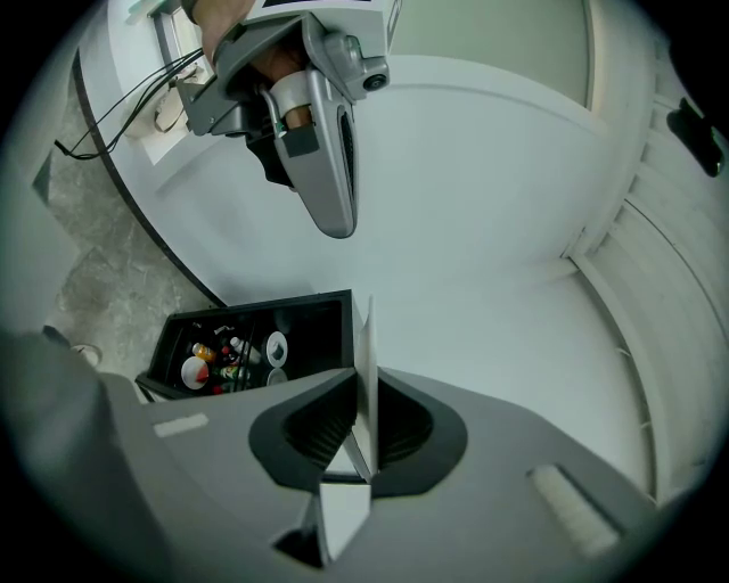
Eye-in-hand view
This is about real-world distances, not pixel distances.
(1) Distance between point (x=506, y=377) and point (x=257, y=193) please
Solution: 1.327 metres.
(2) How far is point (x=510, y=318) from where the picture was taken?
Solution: 0.789 metres.
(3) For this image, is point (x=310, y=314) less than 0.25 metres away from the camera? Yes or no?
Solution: No.
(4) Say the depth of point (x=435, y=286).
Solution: 1.001 metres.
